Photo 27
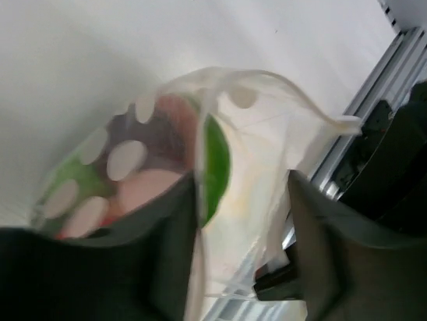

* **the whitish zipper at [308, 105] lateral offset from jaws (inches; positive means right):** 4
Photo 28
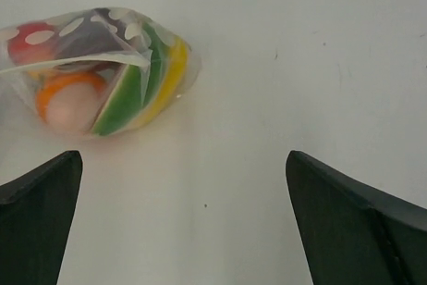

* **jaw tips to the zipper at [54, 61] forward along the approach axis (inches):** 7
